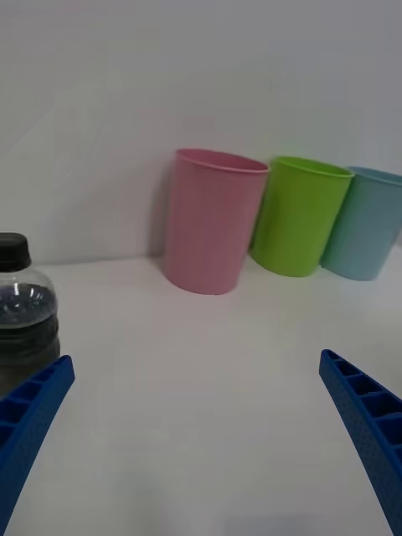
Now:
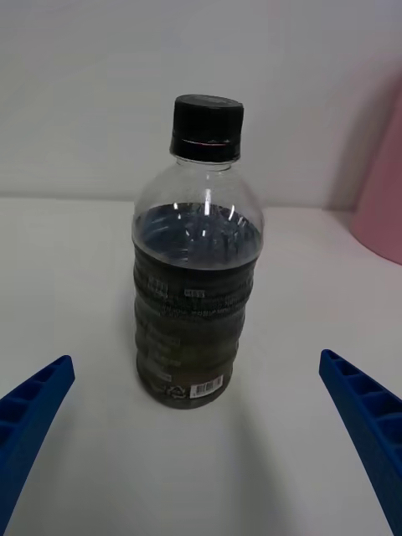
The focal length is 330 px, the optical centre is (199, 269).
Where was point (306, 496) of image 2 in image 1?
[106, 446]
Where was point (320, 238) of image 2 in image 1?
[139, 280]
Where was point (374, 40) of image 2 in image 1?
[150, 146]
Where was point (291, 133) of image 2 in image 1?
[106, 206]
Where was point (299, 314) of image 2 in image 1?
[116, 340]
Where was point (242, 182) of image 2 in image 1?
[74, 244]
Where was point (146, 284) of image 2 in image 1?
out of view
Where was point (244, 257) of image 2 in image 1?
[41, 316]
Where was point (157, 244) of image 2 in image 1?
out of view
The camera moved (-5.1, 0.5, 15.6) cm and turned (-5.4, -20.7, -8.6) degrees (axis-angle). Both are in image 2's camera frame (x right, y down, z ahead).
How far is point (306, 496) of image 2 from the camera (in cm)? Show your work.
Same point in image 1: (106, 446)
Lens distortion: small
Without the rotation = (106, 446) rotated by (5.4, 20.7, 8.6) degrees = (208, 395)
Parallax in y = 395 - 496 = -101 px
Pixels from centre = 395 - 269 = 126 px
Depth = (focal length · move down - pixels from centre · move ahead) / parallax = (330 · 0.5 - 126 · 15.6) / (-101) = (165 - 1965.6) / (-101) = -1800.6 / (-101) = 17.8 cm
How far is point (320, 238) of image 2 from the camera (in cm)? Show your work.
Same point in image 1: (139, 280)
Lens distortion: small
Without the rotation = (139, 280) rotated by (5.4, 20.7, 8.6) degrees = (261, 249)
Parallax in x = 261 - 320 = -59 px
Pixels from centre = 261 - 199 = 62 px
Depth = (focal length · move right - pixels from centre · move ahead) / parallax = (330 · (-5.1) - 62 · 15.6) / (-59) = (-1683 - 967.2) / (-59) = -2650.2 / (-59) = 44.9 cm
